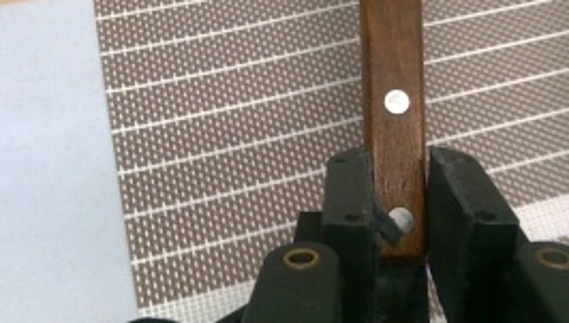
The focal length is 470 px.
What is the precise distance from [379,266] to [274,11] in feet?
0.32

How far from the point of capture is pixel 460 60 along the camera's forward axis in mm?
142

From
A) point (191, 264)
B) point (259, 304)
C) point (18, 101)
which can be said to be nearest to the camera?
point (259, 304)

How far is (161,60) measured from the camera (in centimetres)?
15.1

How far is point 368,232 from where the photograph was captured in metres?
0.07

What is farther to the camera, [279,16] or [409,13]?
[279,16]

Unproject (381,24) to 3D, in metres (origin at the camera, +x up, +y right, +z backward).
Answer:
(0.029, 0.021, -0.099)

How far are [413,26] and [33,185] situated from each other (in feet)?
0.37

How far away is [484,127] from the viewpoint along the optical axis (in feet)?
0.44

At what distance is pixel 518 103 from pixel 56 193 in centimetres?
13.8

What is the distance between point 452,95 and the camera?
0.14 meters

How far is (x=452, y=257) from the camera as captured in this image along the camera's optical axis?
7.8 cm

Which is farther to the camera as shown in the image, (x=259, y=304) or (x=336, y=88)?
(x=336, y=88)

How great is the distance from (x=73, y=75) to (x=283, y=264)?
109 millimetres

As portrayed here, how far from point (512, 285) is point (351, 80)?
0.288 ft

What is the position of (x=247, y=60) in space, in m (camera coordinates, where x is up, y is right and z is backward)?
(0.031, -0.011, -0.148)

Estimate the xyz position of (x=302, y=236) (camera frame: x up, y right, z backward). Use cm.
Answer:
(-1.4, 0.4, -8.7)

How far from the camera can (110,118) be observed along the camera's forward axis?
145mm

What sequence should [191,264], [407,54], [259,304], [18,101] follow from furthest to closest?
1. [18,101]
2. [191,264]
3. [407,54]
4. [259,304]

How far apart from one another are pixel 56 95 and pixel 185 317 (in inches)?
3.04

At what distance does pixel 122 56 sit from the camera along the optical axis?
152 mm

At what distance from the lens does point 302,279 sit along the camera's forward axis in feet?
0.22

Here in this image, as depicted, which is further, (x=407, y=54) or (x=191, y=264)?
(x=191, y=264)
